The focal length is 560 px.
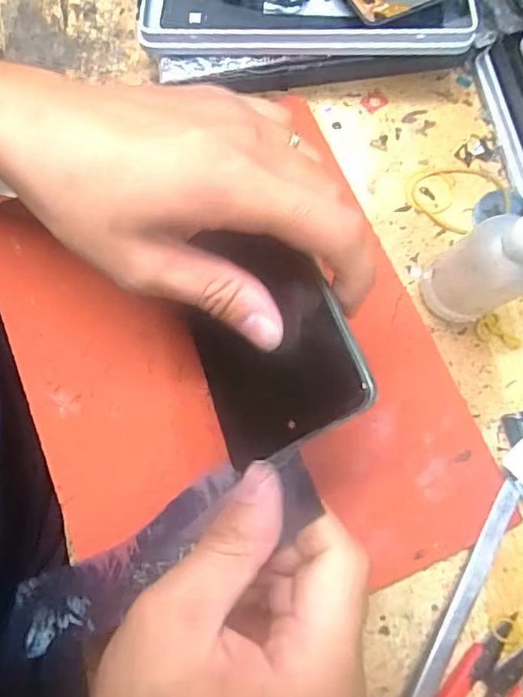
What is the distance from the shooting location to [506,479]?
11.42 inches

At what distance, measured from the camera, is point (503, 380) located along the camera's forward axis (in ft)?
1.00

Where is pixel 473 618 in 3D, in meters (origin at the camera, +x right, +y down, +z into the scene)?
(0.096, 0.121, 0.285)

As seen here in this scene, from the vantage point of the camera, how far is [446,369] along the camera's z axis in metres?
0.30

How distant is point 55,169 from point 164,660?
168 millimetres

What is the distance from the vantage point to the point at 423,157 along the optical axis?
322 millimetres

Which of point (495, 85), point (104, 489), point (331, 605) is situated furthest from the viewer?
point (495, 85)

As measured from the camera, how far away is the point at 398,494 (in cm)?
28.9

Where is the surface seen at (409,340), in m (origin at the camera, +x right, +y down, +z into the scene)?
(0.077, -0.006, 0.303)

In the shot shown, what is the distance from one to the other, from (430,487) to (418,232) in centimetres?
13.4

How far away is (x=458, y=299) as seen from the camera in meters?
0.28

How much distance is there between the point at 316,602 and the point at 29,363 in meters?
0.18

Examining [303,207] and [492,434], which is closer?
[303,207]

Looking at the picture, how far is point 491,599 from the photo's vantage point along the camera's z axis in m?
0.29

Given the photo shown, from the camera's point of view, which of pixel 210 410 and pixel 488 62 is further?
pixel 488 62

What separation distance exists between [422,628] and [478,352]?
0.14 meters

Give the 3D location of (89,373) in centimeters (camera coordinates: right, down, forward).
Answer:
(-9.0, 1.1, 28.9)

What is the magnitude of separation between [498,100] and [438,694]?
30.2 centimetres

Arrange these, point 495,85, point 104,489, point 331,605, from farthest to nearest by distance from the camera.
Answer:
point 495,85 → point 104,489 → point 331,605

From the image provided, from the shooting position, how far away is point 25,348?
0.947 feet

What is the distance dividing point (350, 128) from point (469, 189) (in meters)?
0.08

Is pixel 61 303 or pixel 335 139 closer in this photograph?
pixel 61 303

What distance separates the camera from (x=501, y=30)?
0.976 feet
